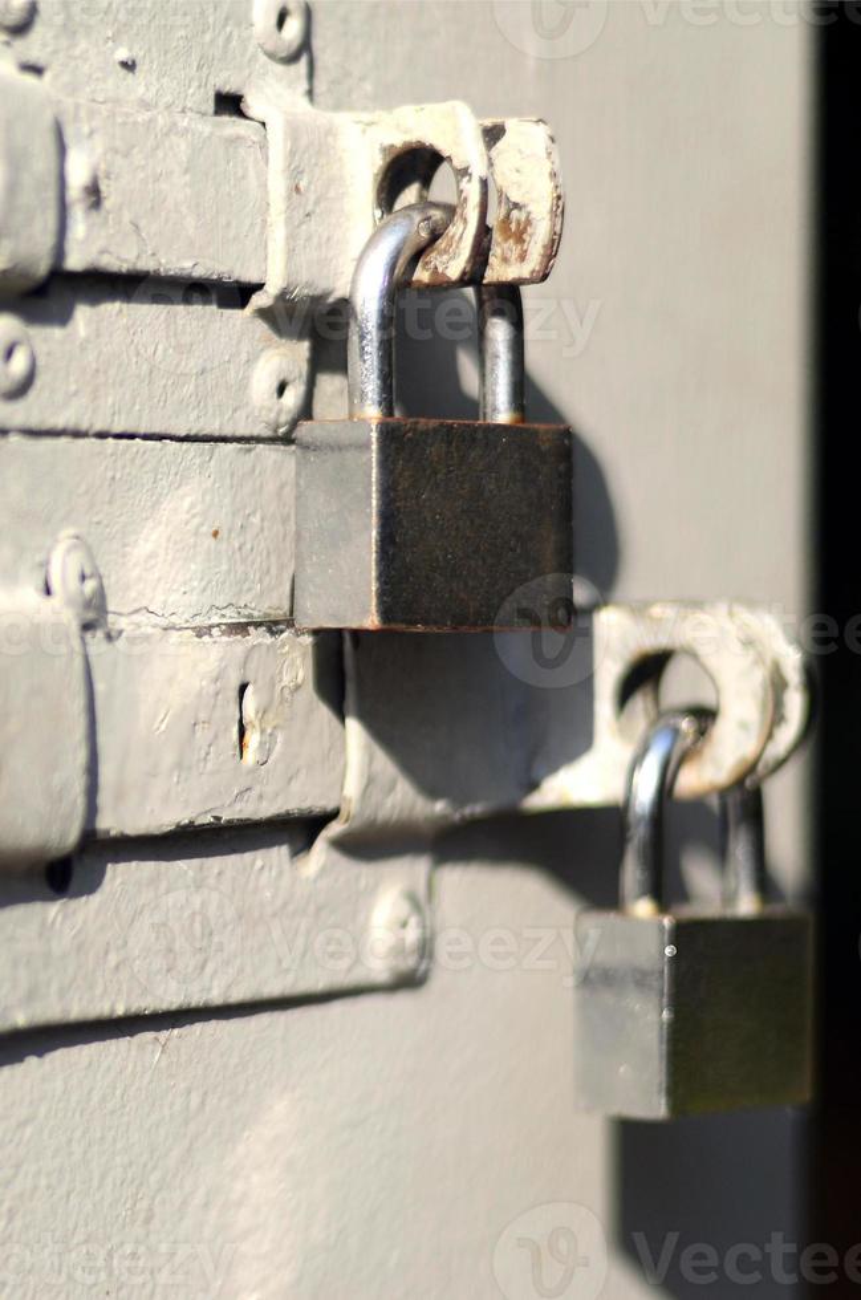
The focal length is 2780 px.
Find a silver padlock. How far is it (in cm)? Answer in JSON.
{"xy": [433, 482], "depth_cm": 50.9}
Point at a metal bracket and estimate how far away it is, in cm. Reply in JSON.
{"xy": [394, 171], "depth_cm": 53.4}
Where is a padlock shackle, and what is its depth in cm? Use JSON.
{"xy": [381, 301], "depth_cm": 50.6}
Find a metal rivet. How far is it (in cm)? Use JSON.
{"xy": [76, 579], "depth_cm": 49.9}
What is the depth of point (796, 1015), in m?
0.56
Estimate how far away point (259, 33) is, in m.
0.53
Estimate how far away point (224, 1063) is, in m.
0.54
